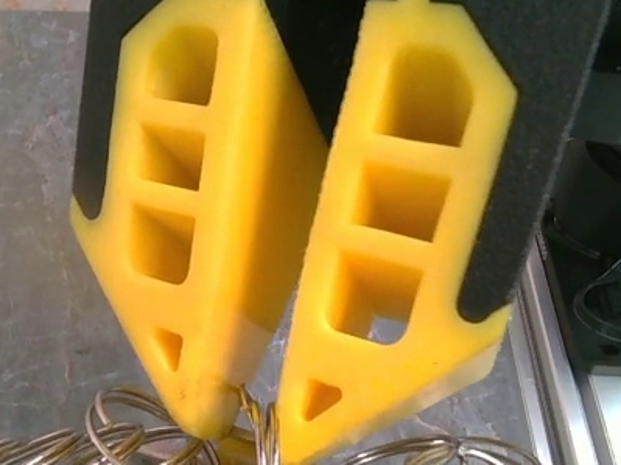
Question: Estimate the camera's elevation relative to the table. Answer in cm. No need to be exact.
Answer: 28 cm

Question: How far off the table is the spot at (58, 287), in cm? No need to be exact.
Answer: 0 cm

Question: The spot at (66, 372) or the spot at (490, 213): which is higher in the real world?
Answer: the spot at (490, 213)

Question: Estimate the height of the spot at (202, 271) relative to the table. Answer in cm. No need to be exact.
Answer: 22 cm

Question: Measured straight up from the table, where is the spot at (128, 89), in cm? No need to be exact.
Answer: 23 cm

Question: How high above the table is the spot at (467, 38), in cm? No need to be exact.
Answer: 25 cm

